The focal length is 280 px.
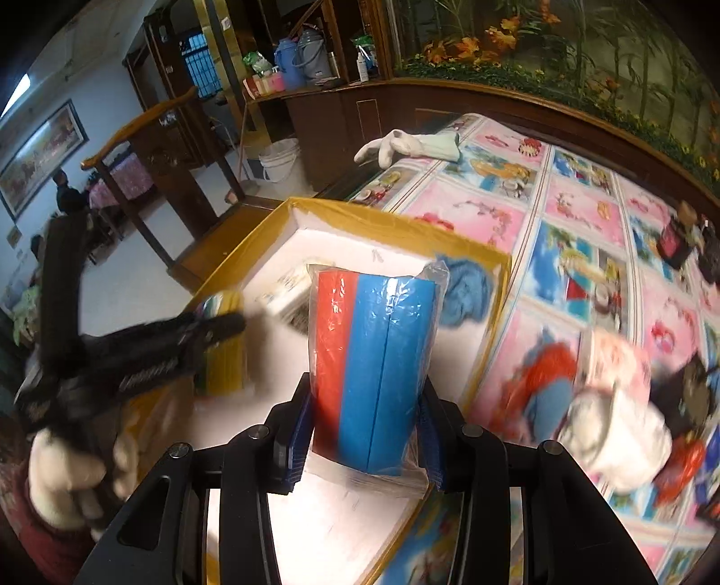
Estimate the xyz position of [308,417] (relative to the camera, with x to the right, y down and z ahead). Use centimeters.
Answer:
(-2.1, 4.1, 9.7)

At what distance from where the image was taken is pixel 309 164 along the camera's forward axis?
1543 mm

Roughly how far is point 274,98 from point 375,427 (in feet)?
5.890

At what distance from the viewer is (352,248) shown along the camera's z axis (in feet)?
0.838

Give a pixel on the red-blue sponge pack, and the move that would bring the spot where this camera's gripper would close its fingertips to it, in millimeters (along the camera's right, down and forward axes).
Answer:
(373, 373), offset (2, -14, -36)

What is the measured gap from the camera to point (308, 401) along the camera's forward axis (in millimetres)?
101

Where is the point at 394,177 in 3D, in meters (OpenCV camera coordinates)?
(0.038, -0.168, 0.326)

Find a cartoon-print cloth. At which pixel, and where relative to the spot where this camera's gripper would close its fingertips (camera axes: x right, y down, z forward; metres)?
(580, 211), offset (0.283, -0.165, 0.137)

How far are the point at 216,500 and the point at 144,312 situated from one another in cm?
182.6

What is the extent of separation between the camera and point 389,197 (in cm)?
30.1

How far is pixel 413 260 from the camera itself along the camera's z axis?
9.30 inches

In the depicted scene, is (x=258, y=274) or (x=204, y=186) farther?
(x=204, y=186)

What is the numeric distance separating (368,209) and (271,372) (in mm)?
158

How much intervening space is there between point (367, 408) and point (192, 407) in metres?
0.178

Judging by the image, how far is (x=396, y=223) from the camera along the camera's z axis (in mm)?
222

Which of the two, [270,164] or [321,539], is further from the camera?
[270,164]

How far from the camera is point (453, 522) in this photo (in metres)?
0.126

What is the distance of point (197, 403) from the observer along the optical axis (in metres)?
0.189

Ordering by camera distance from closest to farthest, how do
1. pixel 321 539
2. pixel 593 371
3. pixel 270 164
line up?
pixel 321 539 < pixel 593 371 < pixel 270 164
